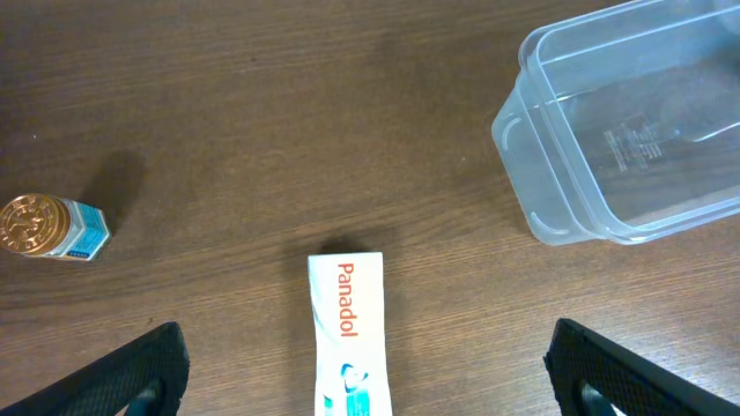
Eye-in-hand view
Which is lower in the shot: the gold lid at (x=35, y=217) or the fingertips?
the fingertips
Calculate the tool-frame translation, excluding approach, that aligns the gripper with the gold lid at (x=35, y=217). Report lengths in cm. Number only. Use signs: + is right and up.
[-20.9, -3.4]
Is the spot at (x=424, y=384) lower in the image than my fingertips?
yes
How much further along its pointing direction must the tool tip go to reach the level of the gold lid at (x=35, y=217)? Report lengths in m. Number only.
0.133
